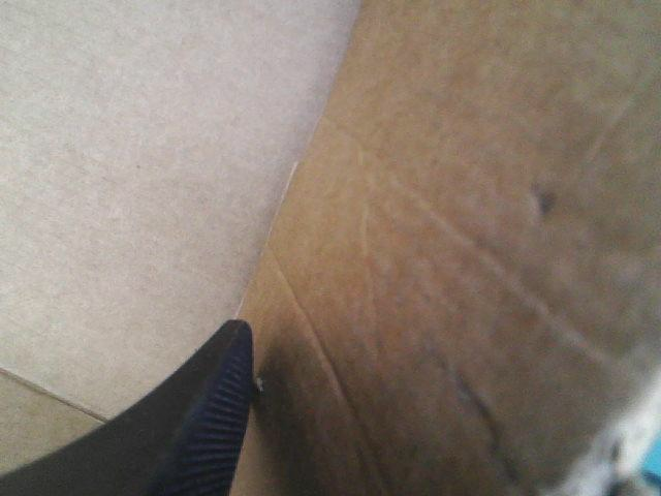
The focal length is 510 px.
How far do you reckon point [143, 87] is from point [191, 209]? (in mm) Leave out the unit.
40
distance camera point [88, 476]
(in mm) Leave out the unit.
61
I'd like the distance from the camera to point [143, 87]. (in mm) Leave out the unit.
157
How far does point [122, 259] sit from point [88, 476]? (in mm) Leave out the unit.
120
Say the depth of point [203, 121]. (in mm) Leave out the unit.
157
